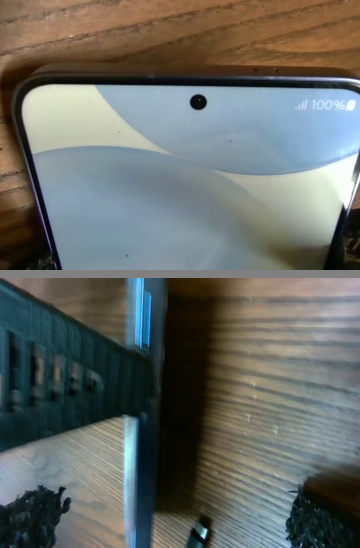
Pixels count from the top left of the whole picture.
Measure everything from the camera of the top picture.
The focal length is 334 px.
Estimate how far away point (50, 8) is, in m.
0.07
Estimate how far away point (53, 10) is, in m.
0.07
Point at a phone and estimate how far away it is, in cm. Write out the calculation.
Position in the image: (199, 194)
Edge pixels: (34, 195), (351, 203)
Span in the image = √((351 − 34)² + (203 − 195)²) = 317 px
Real span ≈ 7.7 cm
Depth = focal length × real span / span in the image = 334 × 7.7 / 317 = 8.1 cm
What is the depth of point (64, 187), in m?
0.08
